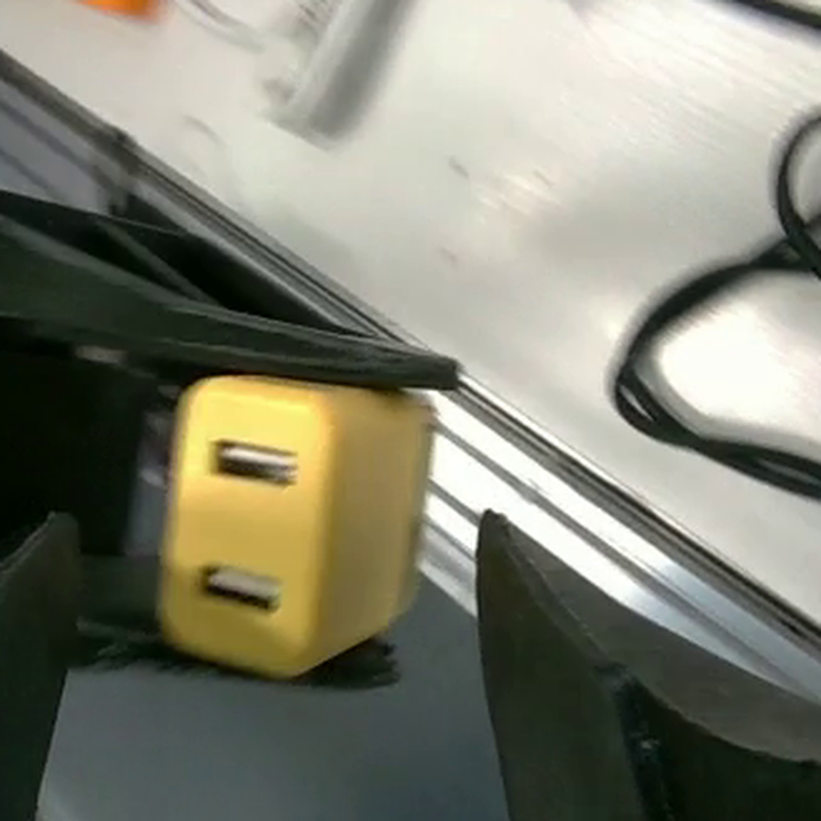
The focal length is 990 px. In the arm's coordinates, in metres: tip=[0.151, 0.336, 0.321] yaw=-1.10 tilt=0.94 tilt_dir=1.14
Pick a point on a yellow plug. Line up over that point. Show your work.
Yellow plug: at (296, 476)
Spot straight below the gripper: (272, 542)
Offset right in the image ≈ 0.010 m
Offset up in the image ≈ 0.013 m
Image right, in the arm's axes = (cos(yaw), sin(yaw)) = (cos(-1.10), sin(-1.10)) = (0.454, -0.891)
Image up, in the arm's axes = (-sin(yaw), cos(yaw)) = (0.891, 0.454)
Move = offset right × image right + offset up × image up = 0.010 × (0.454, -0.891) + 0.013 × (0.891, 0.454) = (0.016, -0.003) m
Goal = tip + move = (0.151, 0.336) + (0.016, -0.003) = (0.167, 0.333) m
Length of the move = √(0.016² + (-0.003)²) = 0.016 m
Lined up already (within 0.02 m)? 0.016 < 0.02, so yes
